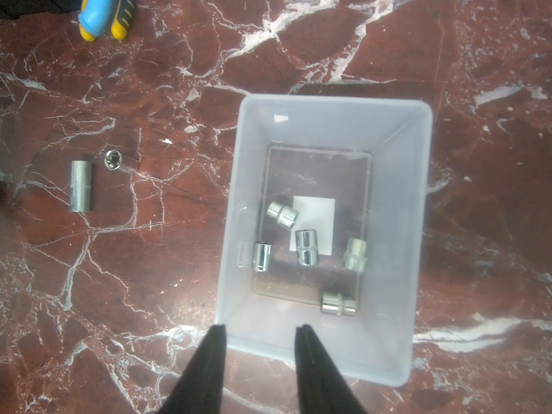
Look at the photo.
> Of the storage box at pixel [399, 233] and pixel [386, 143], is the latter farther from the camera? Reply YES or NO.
YES.
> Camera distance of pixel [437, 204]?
20.1cm.
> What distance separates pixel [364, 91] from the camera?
21.0cm.
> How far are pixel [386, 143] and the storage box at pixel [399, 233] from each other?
6.8cm.
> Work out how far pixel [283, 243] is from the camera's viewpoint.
20.8cm.
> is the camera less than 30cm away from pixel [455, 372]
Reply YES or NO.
YES.
